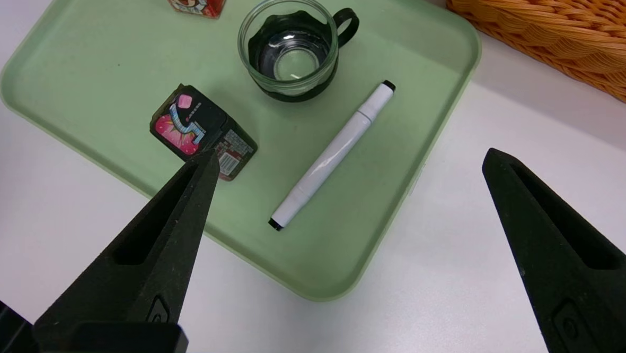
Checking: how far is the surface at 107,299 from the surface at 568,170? 32.5 centimetres
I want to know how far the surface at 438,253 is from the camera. 27.2 centimetres
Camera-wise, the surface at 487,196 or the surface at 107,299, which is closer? the surface at 107,299
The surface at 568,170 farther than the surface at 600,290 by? 20.9 centimetres
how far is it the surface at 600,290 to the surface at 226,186 26.6 centimetres
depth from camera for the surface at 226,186 29.7 centimetres
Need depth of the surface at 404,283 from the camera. 27.0 centimetres
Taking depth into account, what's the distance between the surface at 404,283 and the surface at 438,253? 3.7 centimetres
